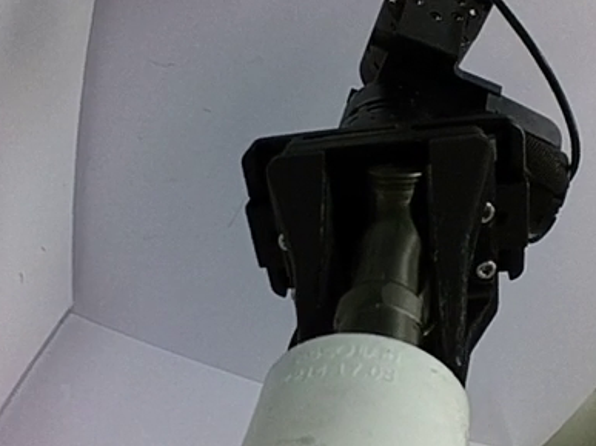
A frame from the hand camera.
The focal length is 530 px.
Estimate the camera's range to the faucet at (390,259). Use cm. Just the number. 12.4
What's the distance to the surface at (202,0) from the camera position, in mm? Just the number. 614
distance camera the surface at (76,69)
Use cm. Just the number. 64.8
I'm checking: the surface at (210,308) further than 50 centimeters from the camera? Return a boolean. true
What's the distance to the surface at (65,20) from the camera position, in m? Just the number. 0.569
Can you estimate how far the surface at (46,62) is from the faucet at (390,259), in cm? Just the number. 58.4
